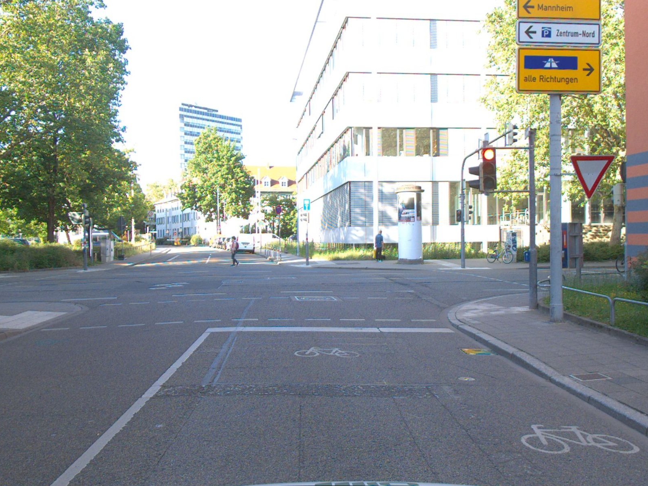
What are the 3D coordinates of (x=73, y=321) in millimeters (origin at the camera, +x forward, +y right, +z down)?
(13495, -5134, 1543)

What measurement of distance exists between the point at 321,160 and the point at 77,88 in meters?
33.9

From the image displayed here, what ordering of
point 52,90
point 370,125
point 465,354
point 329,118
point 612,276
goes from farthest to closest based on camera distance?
point 329,118, point 370,125, point 52,90, point 612,276, point 465,354

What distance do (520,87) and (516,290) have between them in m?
9.24

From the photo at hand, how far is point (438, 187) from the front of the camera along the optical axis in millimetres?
47846

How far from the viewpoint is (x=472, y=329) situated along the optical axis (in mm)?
11172

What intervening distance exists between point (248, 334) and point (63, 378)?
10.7 feet

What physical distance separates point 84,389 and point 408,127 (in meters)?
42.4

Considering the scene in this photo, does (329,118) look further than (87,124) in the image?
Yes

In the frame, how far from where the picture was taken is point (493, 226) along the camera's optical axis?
48184mm

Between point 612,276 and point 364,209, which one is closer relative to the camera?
point 612,276

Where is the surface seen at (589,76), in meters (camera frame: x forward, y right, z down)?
(11.13, 4.54, -2.72)

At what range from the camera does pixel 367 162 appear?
4708 centimetres

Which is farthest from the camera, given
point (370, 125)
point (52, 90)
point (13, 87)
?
point (370, 125)

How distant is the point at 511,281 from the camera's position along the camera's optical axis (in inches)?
863

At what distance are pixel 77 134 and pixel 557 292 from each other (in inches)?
1367

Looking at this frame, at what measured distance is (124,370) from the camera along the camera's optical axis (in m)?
8.02

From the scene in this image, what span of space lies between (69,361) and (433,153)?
142 ft

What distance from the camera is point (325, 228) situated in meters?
62.5

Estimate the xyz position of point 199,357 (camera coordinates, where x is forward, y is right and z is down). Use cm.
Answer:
(870, -166, 144)

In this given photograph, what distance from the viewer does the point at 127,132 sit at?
4462cm

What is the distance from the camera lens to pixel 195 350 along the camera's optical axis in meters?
9.27

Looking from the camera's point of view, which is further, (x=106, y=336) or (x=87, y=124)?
(x=87, y=124)
